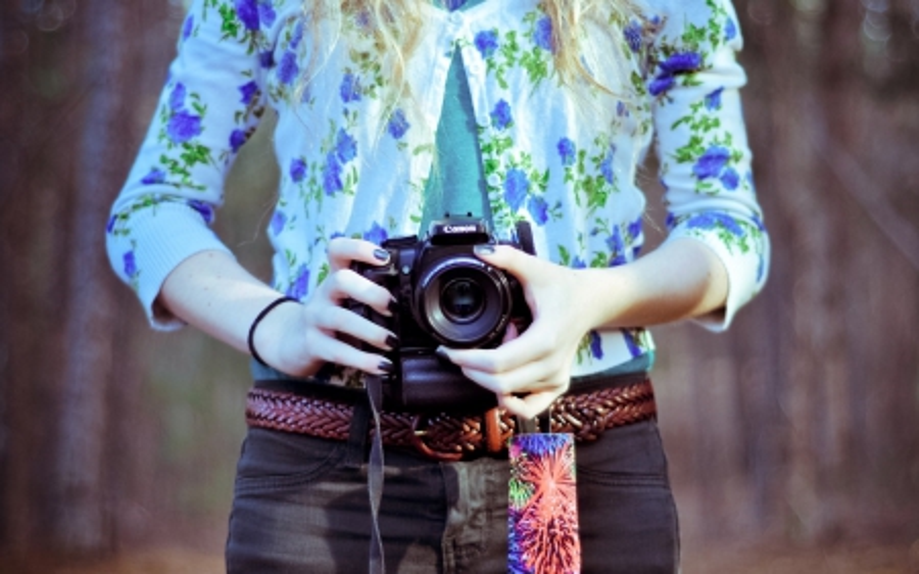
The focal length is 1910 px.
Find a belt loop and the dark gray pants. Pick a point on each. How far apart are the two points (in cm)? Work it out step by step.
Belt loop: at (358, 436), depth ≈ 145.0 cm
Dark gray pants: at (440, 507), depth ≈ 145.7 cm
Gap across the image ≈ 8.3 cm
Depth gap = 145.7 - 145.0 = 0.7 cm
Total distance = √(gap across the image² + depth gap²) = √(8.3² + 0.7²) = 8.3 cm
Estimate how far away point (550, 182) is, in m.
1.517
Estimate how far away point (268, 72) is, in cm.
158.8
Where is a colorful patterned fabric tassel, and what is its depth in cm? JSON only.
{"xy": [542, 505], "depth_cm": 142.7}
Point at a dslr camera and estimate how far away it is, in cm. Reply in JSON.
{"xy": [444, 311], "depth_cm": 140.7}
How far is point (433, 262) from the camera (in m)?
1.406
